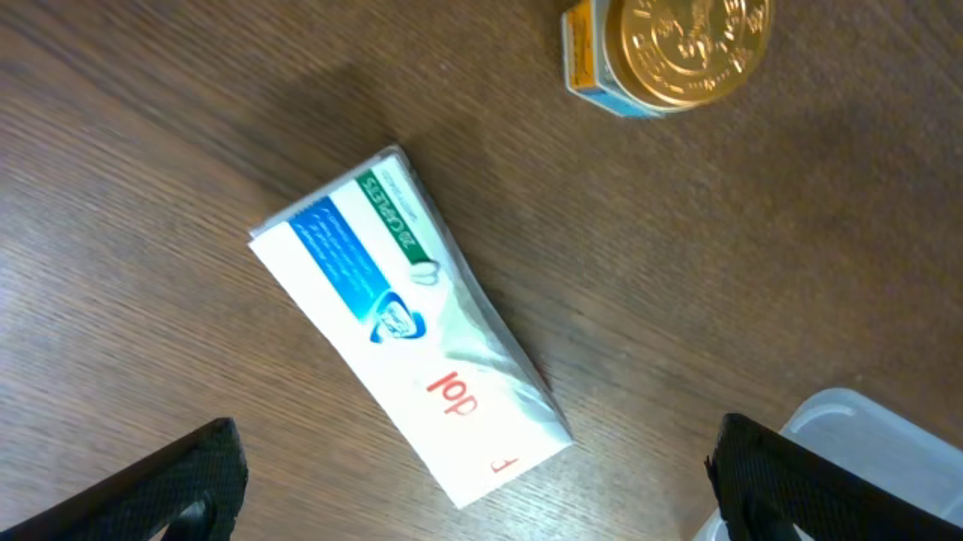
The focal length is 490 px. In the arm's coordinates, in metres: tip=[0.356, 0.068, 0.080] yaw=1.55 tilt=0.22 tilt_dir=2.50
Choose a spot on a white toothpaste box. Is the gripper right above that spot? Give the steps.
White toothpaste box: at (358, 254)
Where the gripper would land: (455, 327)
Offset right in the image ≈ -0.029 m
Offset up in the image ≈ 0.024 m
Image right, in the arm's axes = (cos(yaw), sin(yaw)) = (cos(1.55), sin(1.55)) = (0.021, 1.000)
Image up, in the arm's axes = (-sin(yaw), cos(yaw)) = (-1.000, 0.021)
Move = offset right × image right + offset up × image up = -0.029 × (0.021, 1.000) + 0.024 × (-1.000, 0.021) = (-0.025, -0.028) m
Goal = tip + move = (0.356, 0.068) + (-0.025, -0.028) = (0.331, 0.040) m
Distance to move = √((-0.025)² + (-0.028)²) = 0.038 m
Lined up (within 0.02 m)? 0.038 ≥ 0.02, so no
